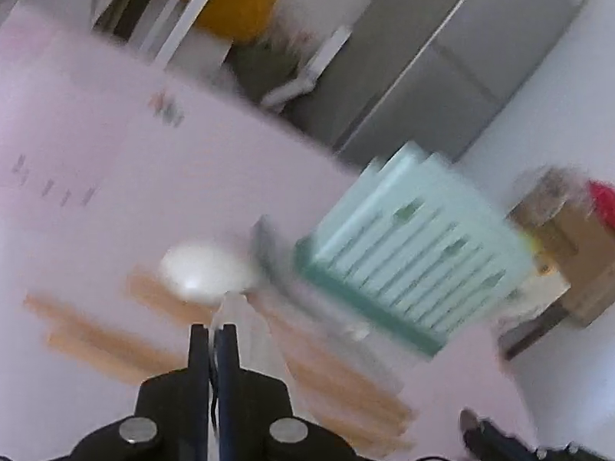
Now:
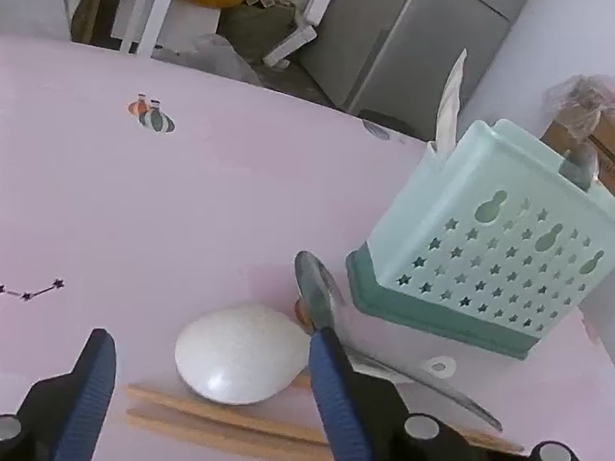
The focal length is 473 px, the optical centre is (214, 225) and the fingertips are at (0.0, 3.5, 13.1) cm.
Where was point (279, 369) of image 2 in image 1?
[235, 286]
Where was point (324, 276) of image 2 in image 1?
[277, 238]
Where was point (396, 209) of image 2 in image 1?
[337, 208]
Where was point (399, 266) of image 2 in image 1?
[333, 246]
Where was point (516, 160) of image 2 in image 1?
[434, 177]
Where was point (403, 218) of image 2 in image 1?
[341, 213]
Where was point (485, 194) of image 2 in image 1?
[404, 198]
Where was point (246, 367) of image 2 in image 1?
[213, 280]
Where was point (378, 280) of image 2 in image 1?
[315, 257]
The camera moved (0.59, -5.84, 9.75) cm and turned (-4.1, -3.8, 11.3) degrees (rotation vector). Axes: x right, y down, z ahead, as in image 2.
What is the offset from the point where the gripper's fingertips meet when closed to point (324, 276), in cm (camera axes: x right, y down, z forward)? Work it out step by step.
Match in image 1: (277, 238)
Lens distortion: small
With the camera's turn undone = (277, 238) rotated by (4.1, 3.8, -11.3) degrees = (307, 188)
Disparity in y = 188 − 276 = -88 px
Pixels from centre = 188 − 225 = -37 px
Depth = (focal length × move down − pixels from centre × move ahead) / disparity = (473 × (-5.84) − (-37) × 9.75) / (-88) = (-2762.32 − (-360.75)) / (-88) = -2401.57 / (-88) = 27.3 cm
Right of the camera ≈ 6.5 cm
Down from the camera ≈ 3.0 cm
Offset = (right, down, depth) − fingertips = (6.5, 3.0, 27.3) − (0.0, 3.5, 13.1) = (6.5, -0.5, 14.2) cm
Between the fingers? no
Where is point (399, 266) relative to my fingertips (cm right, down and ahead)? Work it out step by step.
Match in image 1: (333, 246)
Lens distortion: small
With the camera's turn undone = (333, 246) rotated by (4.1, 3.8, -11.3) degrees = (365, 185)
Disparity in y = 185 − 266 = -81 px
Pixels from centre = 185 − 225 = -40 px
Depth = (focal length × move down − pixels from centre × move ahead) / disparity = (473 × (-5.84) − (-40) × 9.75) / (-81) = (-2762.32 − (-390)) / (-81) = -2372.32 / (-81) = 29.3 cm
Right of the camera ≈ 12.2 cm
Down from the camera ≈ 2.7 cm
Offset = (right, down, depth) − fingertips = (12.2, 2.7, 29.3) − (0.0, 3.5, 13.1) = (12.2, -0.8, 16.2) cm
Between the fingers? no
